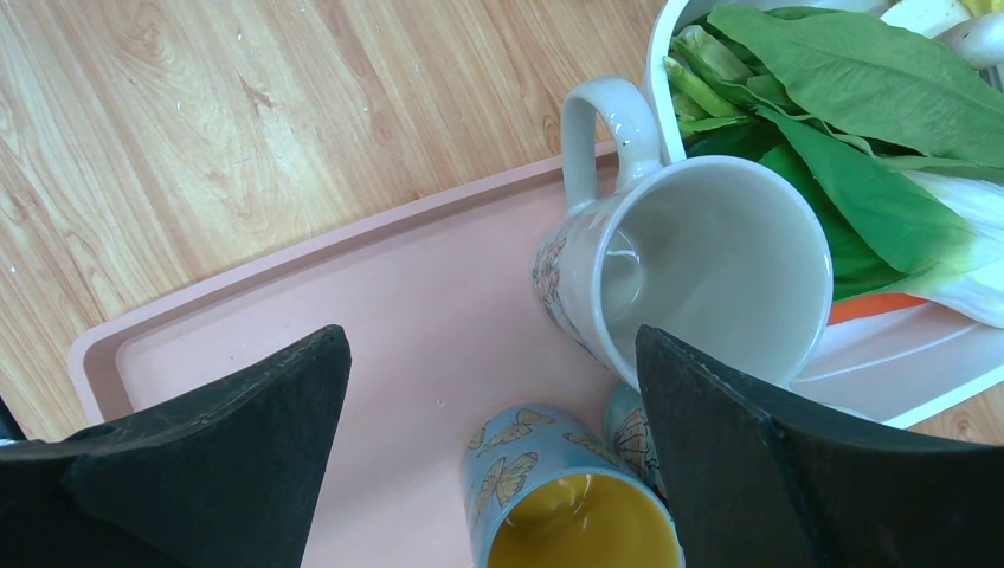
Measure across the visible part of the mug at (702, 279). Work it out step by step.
Physical span: about 13.0 cm
Edges: (566, 195), (813, 347)
Span in pixels = sqrt((813 - 566)^2 + (347 - 195)^2) = 290 px
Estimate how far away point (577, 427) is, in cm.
26.5
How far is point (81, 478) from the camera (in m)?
0.054
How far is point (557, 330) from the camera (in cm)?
31.7
